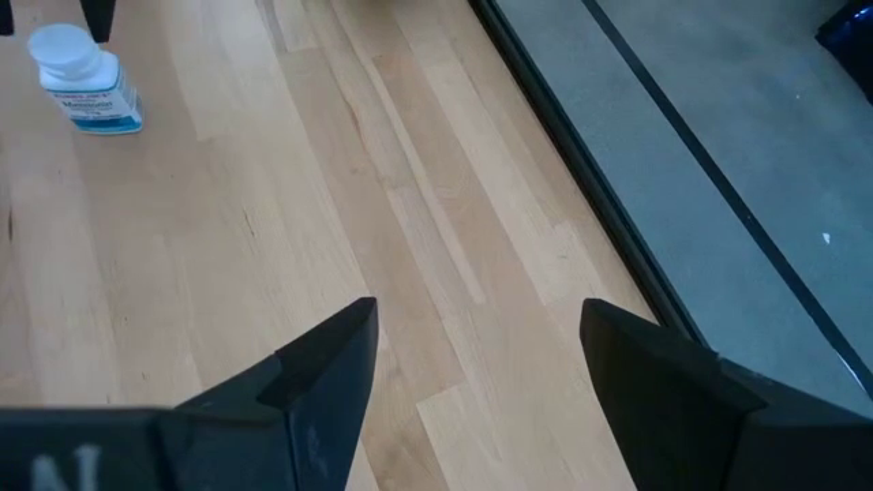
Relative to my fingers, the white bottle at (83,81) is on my left.
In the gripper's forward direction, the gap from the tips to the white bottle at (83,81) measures 25.5 centimetres.
